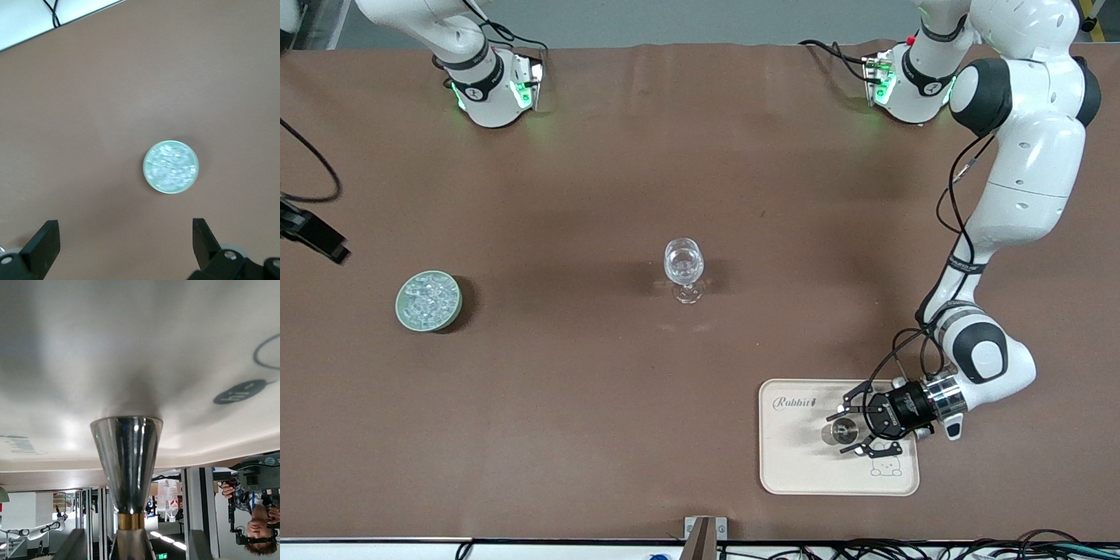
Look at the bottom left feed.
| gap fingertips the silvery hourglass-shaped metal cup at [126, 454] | 68 millimeters |
